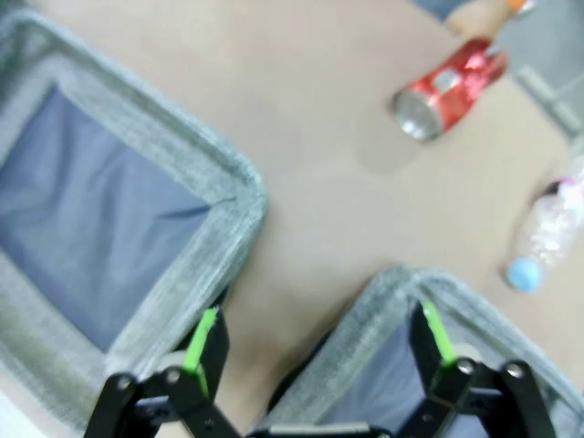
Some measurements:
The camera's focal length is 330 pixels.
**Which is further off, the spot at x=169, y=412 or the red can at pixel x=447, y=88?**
the red can at pixel x=447, y=88

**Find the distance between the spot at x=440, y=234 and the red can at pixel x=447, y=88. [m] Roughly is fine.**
0.12 m

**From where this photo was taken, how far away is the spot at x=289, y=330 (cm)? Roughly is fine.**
25 cm

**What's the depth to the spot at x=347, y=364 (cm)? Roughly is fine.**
18 cm

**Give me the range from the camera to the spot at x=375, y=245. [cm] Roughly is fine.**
26 cm

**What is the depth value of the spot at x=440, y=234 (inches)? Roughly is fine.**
10 in

